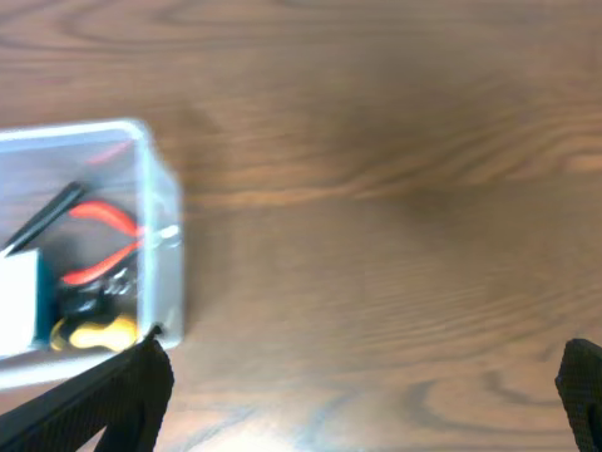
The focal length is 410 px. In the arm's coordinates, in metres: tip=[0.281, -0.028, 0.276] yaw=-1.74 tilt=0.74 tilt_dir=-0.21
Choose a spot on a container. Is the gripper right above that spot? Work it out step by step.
Container: pixel (23, 162)
Where the gripper would land: (351, 360)
Error right in the picture ≈ -0.279 m
Error up in the picture ≈ 0.156 m
Picture right, in the arm's axes = (cos(yaw), sin(yaw)) = (cos(-1.74), sin(-1.74)) = (-0.168, -0.986)
Picture up, in the arm's axes = (-sin(yaw), cos(yaw)) = (0.986, -0.168)
Move = error right · picture right + error up · picture up = -0.279 · (-0.168, -0.986) + 0.156 · (0.986, -0.168) = (0.201, 0.249) m
New position = tip + move = (0.281, -0.028) + (0.201, 0.249) = (0.482, 0.221) m
Distance to move = √(0.201² + 0.249²) = 0.320 m
Lined up (within 0.02 m)? 0.320 ≥ 0.02, so no
